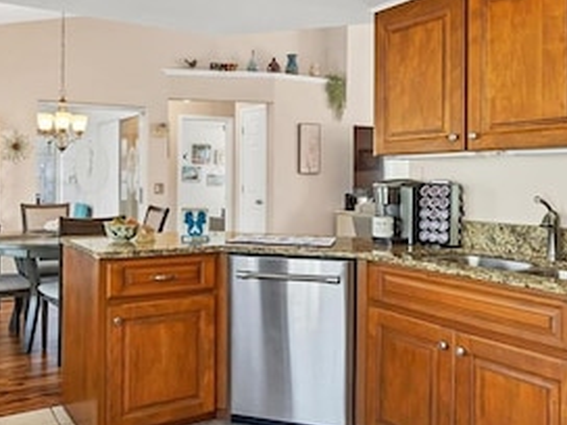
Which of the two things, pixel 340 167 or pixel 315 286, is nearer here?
pixel 315 286

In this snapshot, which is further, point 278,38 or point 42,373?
point 278,38

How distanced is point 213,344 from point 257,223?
4.62m

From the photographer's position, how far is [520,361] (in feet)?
7.04

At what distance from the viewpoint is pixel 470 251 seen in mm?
3031

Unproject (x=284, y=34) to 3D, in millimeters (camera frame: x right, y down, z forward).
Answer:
(-26, -2366, 7613)

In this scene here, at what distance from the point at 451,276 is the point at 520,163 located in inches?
33.2

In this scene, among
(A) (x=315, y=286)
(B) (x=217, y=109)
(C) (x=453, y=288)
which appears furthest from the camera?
(B) (x=217, y=109)

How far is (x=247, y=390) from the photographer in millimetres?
2949

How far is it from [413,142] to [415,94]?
0.79ft

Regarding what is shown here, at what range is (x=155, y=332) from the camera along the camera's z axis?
8.93ft

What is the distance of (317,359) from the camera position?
2862mm

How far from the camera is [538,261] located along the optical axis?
2736 mm

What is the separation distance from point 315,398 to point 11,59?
4962mm

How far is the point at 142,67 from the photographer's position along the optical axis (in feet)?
22.0

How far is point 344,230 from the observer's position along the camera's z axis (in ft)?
25.5

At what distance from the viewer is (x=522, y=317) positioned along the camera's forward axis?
6.99ft

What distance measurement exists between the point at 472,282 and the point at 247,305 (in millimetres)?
1107

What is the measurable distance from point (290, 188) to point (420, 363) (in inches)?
202

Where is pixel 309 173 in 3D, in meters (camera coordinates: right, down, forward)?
(0.30, -0.52, 7.72)

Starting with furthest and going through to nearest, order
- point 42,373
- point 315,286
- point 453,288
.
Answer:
point 42,373 → point 315,286 → point 453,288

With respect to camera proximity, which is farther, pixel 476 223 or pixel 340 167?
pixel 340 167

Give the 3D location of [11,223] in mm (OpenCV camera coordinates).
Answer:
(-2942, 124, 5867)
